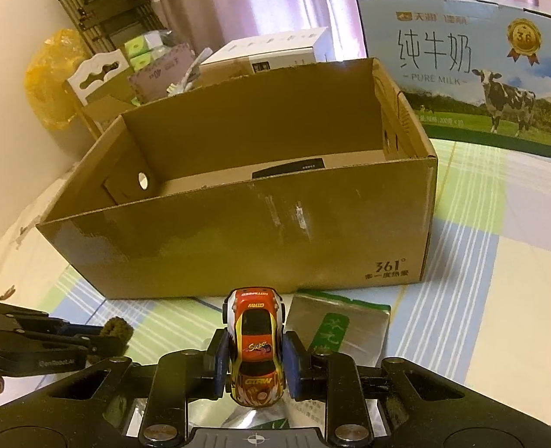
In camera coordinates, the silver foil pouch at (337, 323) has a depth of 8.6 in.
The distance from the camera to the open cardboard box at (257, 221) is 8.5 in.
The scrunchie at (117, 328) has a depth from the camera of 10.8 in.
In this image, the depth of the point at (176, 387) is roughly 2.7 in.
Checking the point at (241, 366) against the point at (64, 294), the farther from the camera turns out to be the point at (64, 294).
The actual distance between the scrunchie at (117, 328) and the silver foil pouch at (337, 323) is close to 8.1 in.
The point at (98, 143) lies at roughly 13.1 in from the camera.
